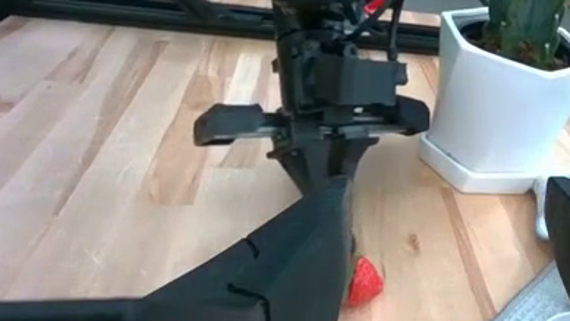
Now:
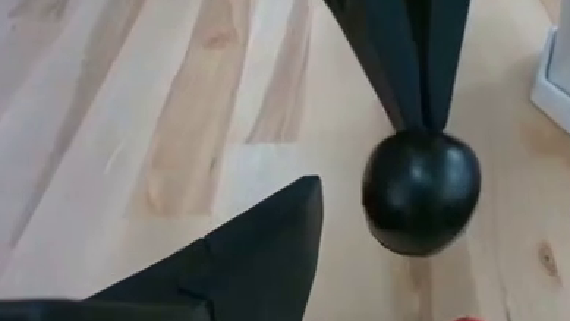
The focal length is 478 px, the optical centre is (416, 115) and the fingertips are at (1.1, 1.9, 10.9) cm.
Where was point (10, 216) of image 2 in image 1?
[52, 198]
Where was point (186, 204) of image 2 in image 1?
[177, 198]
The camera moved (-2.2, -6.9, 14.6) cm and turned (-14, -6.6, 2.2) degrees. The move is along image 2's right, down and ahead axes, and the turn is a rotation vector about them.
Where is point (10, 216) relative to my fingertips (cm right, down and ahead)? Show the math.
Same point in image 1: (52, 198)
Lens distortion: small
With the camera's turn undone = (52, 198) rotated by (14, 6.6, -2.2) degrees = (138, 90)
Disparity in x = 138 − 10 = 128 px
Pixels from centre = 138 − 416 = -278 px
Depth = (focal length × move right − pixels from centre × move ahead) / disparity = (478 × (-2.2) − (-278) × 14.6) / 128 = (-1051.6 − (-4058.8)) / 128 = 3007.2 / 128 = 23.5 cm
Right of the camera ≈ -20.2 cm
Down from the camera ≈ 5.0 cm
From the fingertips = (right, down, depth) − fingertips = (-20.2, 5.0, 23.5) − (1.1, 1.9, 10.9) = (-21.3, 3.1, 12.6) cm
Between the fingers? no
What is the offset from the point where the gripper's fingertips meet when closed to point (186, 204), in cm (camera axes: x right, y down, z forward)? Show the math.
Same point in image 1: (177, 198)
Lens distortion: small
With the camera's turn undone = (177, 198) rotated by (14, 6.6, -2.2) degrees = (246, 87)
Disparity in y = 87 − 204 = -117 px
Pixels from centre = 87 − 115 = -28 px
Depth = (focal length × move down − pixels from centre × move ahead) / disparity = (478 × (-6.9) − (-28) × 14.6) / (-117) = (-3298.2 − (-408.8)) / (-117) = -2889.4 / (-117) = 24.7 cm
Right of the camera = (x − centre x) × depth / focal length = (186 − 416) × 24.7 / 478 = -11.9 cm
Down from the camera = (y − centre y) × depth / focal length = (204 − 115) × 24.7 / 478 = 4.6 cm
From the fingertips = (right, down, depth) − fingertips = (-11.9, 4.6, 24.7) − (1.1, 1.9, 10.9) = (-13.0, 2.7, 13.8) cm
Between the fingers? no
